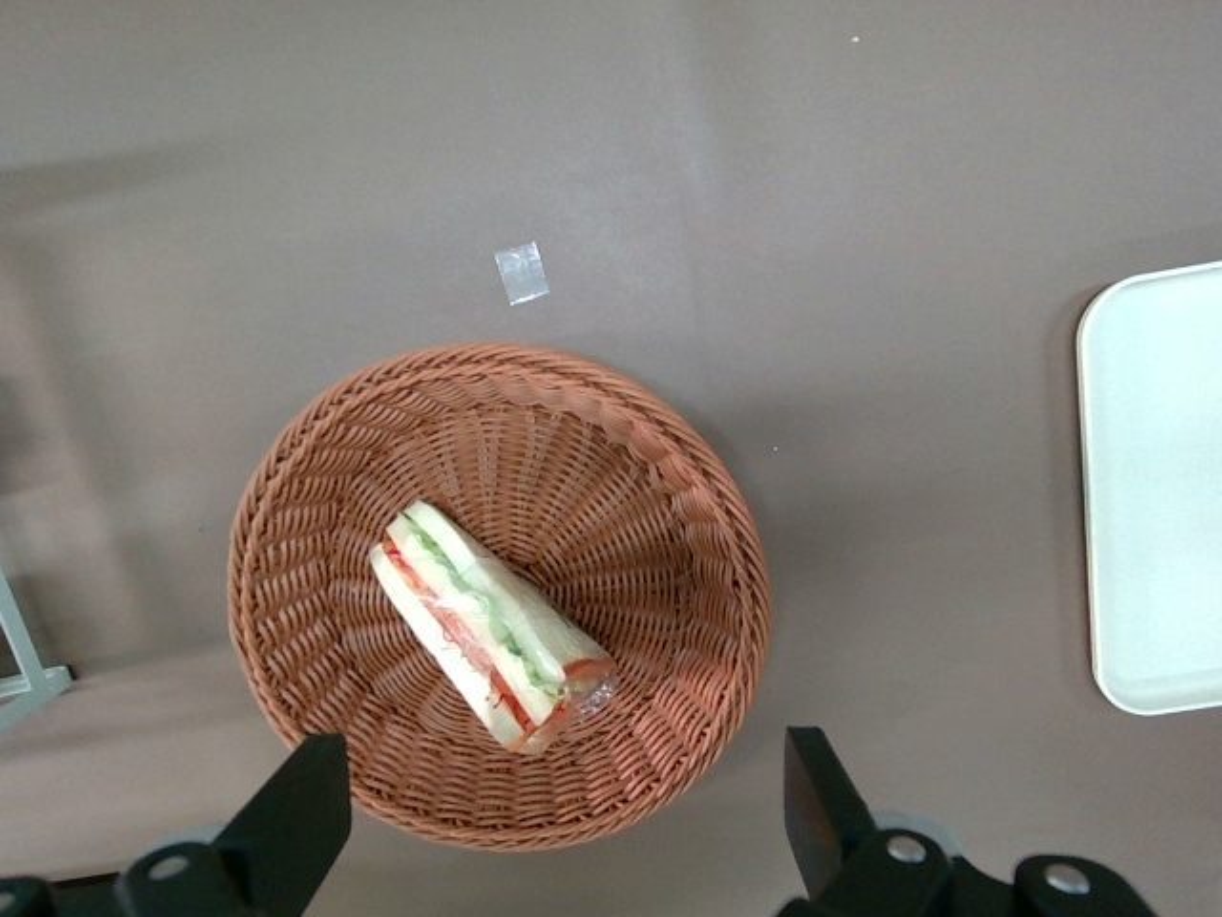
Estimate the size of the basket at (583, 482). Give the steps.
True size ≈ 29.3 cm
Opposite edges: (230, 597), (768, 597)
Size in pixels = 768 − 230 = 538 px
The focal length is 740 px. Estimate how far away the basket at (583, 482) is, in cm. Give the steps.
Distance = focal length × true size / size in pixels = 740 × 29.3 / 538 = 40.3 cm
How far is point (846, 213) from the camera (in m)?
0.407
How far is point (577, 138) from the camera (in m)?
0.404
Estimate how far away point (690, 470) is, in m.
0.380
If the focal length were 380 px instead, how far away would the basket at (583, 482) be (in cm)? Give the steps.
Distance = focal length × true size / size in pixels = 380 × 29.3 / 538 = 20.7 cm
